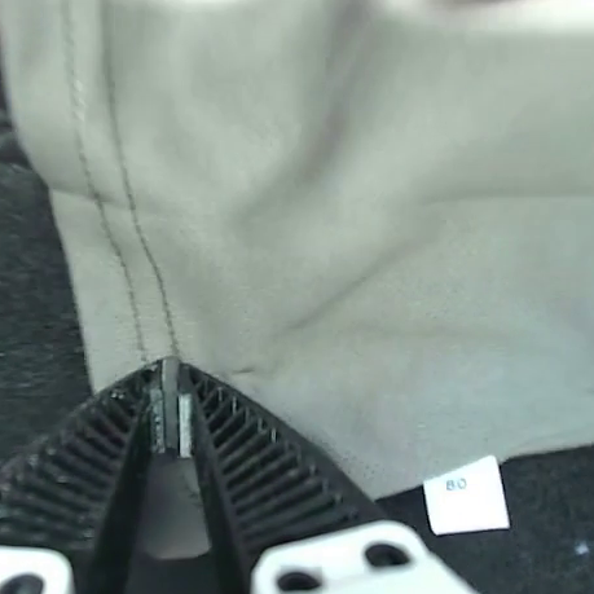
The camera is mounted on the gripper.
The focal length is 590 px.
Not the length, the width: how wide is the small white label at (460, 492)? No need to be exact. 21 mm
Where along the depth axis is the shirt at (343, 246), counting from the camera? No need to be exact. 142 mm
